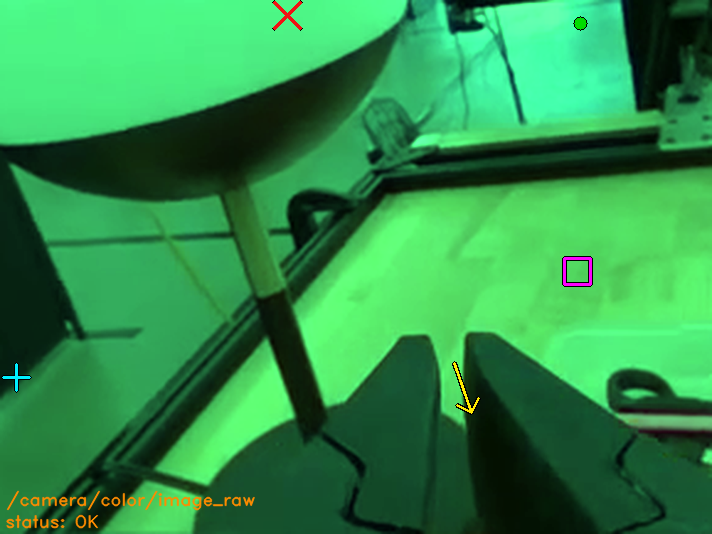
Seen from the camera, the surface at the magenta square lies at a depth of 611 mm.
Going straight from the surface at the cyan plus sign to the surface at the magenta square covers 2198 mm.
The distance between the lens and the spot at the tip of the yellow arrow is 99 mm.
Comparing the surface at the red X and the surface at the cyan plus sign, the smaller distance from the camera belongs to the surface at the red X.
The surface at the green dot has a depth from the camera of 3011 mm.
